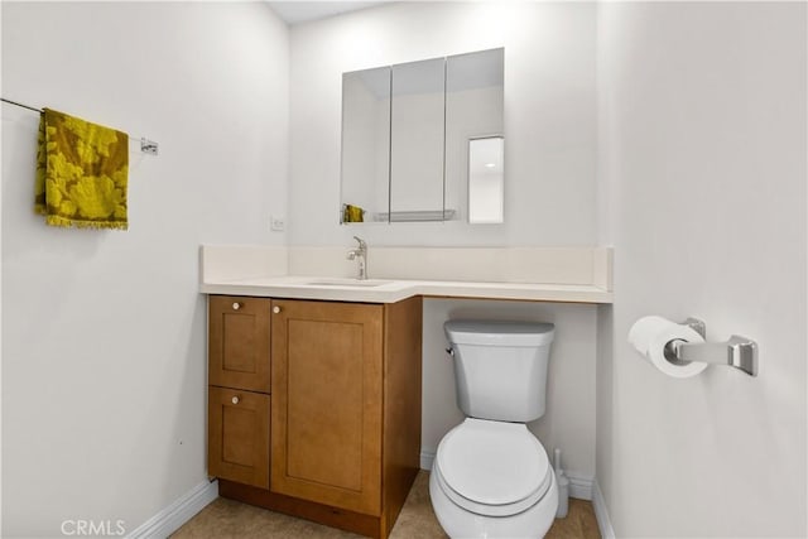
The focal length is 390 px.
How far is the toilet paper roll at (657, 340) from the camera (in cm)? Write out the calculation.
Edge pixels: (636, 320), (703, 370)
Real span: about 13.8 cm
Span in the image = sqrt((703 - 636)^2 + (370 - 320)^2) = 84 px
Depth = focal length * real span / span in the image = 390 * 13.8 / 84 = 64.1 cm
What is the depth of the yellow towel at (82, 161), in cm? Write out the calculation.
Edge pixels: (80, 118), (80, 228)
Real span: about 33.0 cm
Span in the image = 228 - 118 = 110 px
Depth = focal length * real span / span in the image = 390 * 33.0 / 110 = 117.0 cm
